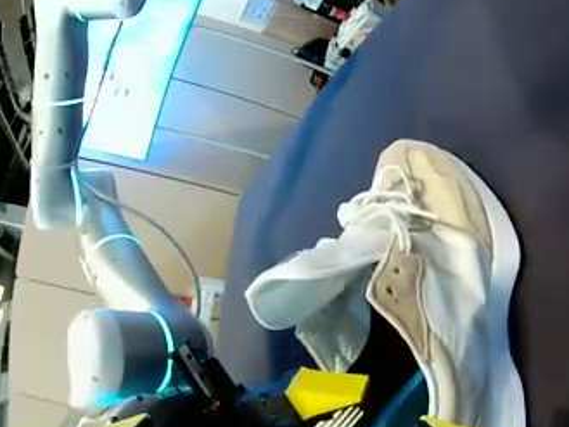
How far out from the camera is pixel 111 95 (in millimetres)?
1833

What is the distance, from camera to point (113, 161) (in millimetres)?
2132

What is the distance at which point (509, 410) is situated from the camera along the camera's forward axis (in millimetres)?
160

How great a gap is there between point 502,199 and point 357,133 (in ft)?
0.95

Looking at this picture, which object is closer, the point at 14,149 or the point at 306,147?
the point at 306,147

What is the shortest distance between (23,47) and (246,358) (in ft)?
22.43

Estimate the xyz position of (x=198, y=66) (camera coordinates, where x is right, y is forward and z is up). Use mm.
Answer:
(-641, 2578, 1140)

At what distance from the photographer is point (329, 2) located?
2.37m

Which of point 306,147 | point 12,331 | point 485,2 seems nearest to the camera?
point 485,2

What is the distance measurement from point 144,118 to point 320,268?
200.0 cm

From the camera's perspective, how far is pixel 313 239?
1.776 ft

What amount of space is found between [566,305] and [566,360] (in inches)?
1.29

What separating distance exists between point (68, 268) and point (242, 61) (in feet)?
6.52

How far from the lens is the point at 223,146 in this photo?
8.014 feet

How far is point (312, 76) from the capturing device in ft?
9.69

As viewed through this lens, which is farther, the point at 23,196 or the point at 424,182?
the point at 23,196

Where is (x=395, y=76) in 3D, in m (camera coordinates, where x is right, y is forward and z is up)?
(0.142, 0.446, 0.185)

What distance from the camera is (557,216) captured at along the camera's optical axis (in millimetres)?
188

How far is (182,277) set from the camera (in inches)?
86.85

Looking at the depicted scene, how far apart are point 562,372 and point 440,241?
11.1 centimetres

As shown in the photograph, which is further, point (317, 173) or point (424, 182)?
point (317, 173)

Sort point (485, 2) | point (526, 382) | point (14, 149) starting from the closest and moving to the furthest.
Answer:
point (526, 382) < point (485, 2) < point (14, 149)

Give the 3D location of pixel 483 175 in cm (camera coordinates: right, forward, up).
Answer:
(15.8, 26.3, 3.7)
